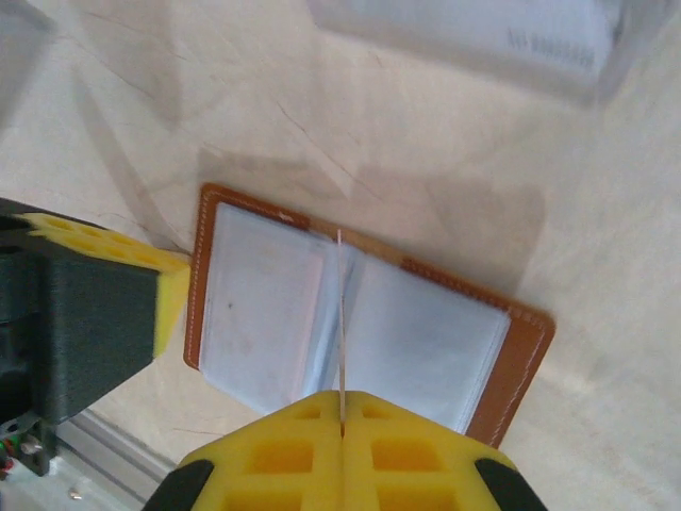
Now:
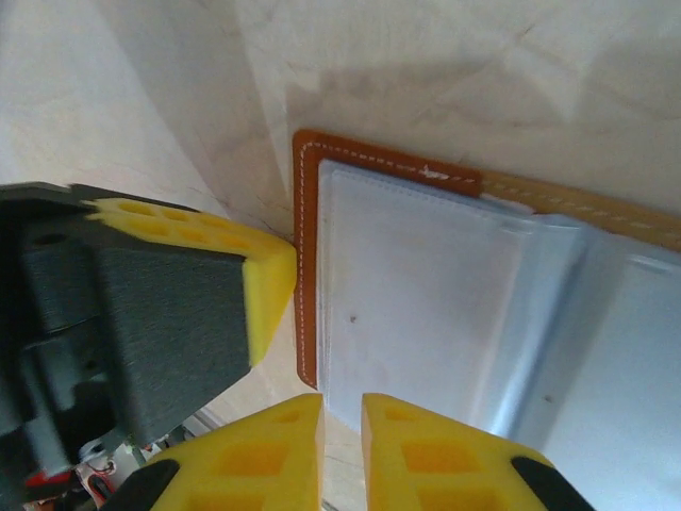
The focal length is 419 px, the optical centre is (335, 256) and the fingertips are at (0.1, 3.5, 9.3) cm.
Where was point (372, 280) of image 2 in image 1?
[244, 279]
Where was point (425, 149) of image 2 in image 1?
[282, 202]
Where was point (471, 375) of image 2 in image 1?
[299, 341]
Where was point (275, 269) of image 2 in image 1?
[178, 281]
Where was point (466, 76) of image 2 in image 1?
[304, 169]
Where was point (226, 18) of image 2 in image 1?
[165, 108]
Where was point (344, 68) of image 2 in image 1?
[238, 152]
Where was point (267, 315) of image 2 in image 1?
[170, 315]
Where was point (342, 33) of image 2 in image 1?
[239, 133]
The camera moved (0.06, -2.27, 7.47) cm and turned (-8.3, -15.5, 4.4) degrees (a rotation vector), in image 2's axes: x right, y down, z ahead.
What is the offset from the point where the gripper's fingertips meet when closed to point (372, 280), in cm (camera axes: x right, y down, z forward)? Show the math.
Match in image 1: (244, 279)
Lens distortion: small
With the camera's turn undone = (244, 279) rotated by (8.3, 15.5, -4.4) degrees = (358, 220)
Disparity in y = 220 - 280 = -60 px
Pixels from centre = 220 - 256 = -36 px
Depth = (focal length * move down - pixels from centre * move ahead) / disparity = (419 * (-2.27) - (-36) * 7.47) / (-60) = (-951.13 - (-268.92)) / (-60) = -682.21 / (-60) = 11.4 cm
Right of the camera = (x - centre x) * depth / focal length = (372 - 335) * 11.4 / 419 = 1.0 cm
Down from the camera = (y - centre y) * depth / focal length = (280 - 256) * 11.4 / 419 = 0.7 cm
From the fingertips = (right, down, depth) - fingertips = (1.0, 0.7, 11.4) - (0.1, 3.5, 9.3) = (0.9, -2.8, 2.1) cm
If I closed now, would that point be between the fingertips? no
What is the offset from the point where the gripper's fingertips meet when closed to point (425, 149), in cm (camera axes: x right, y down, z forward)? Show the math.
Match in image 1: (282, 202)
Lens distortion: small
With the camera's turn undone = (282, 202) rotated by (8.3, 15.5, -4.4) degrees = (390, 138)
Disparity in x = 390 - 425 = -35 px
Pixels from centre = 390 - 335 = 55 px
Depth = (focal length * move right - pixels from centre * move ahead) / disparity = (419 * 0.06 - 55 * 7.47) / (-35) = (25.14 - 410.85) / (-35) = -385.71 / (-35) = 11.0 cm
Right of the camera = (x - centre x) * depth / focal length = (425 - 335) * 11.0 / 419 = 2.4 cm
Down from the camera = (y - centre y) * depth / focal length = (149 - 256) * 11.0 / 419 = -2.8 cm
From the fingertips = (right, down, depth) - fingertips = (2.4, -2.8, 11.0) - (0.1, 3.5, 9.3) = (2.3, -6.3, 1.7) cm
If I closed now, would that point be between the fingertips? no
